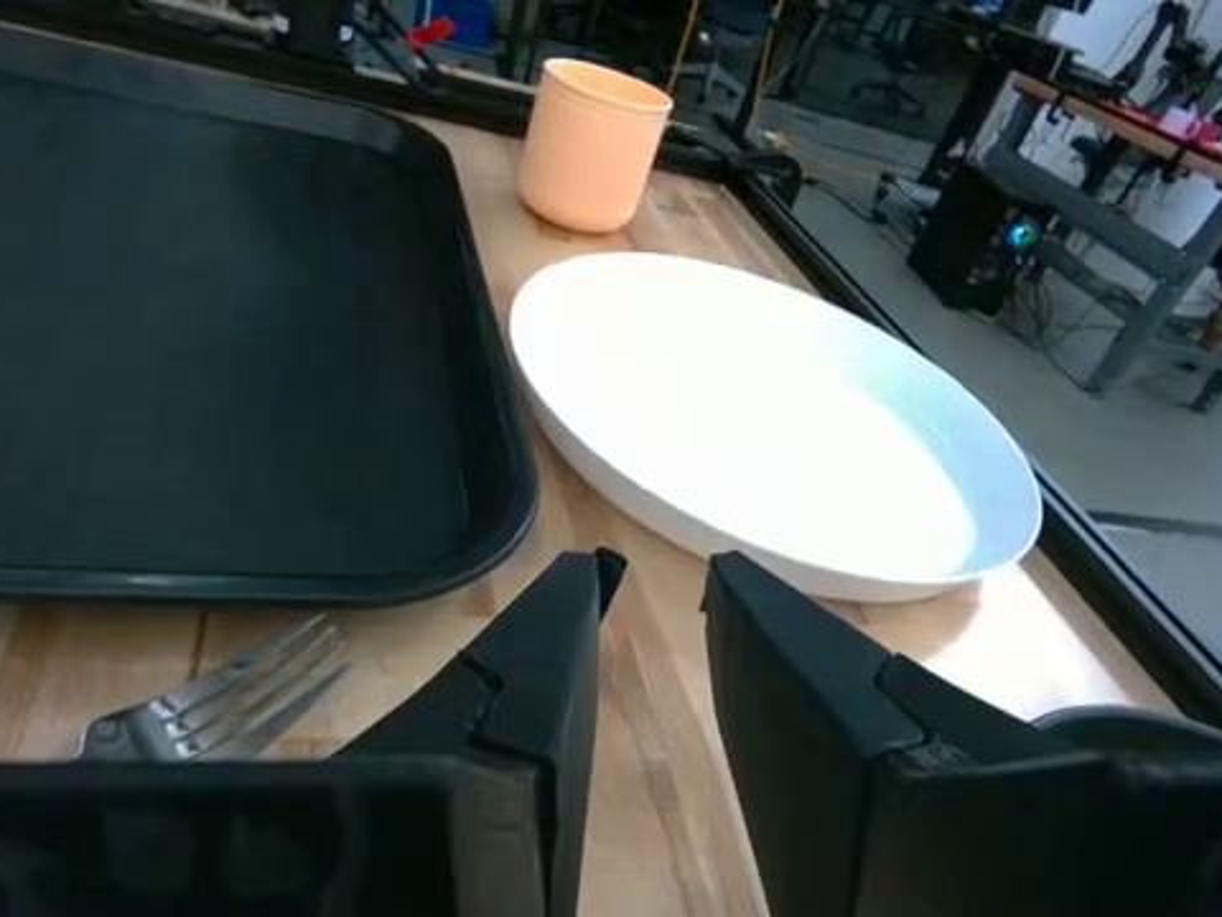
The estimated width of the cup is 8.2 centimetres.
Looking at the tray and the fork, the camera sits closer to the fork.
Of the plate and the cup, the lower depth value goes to the plate.
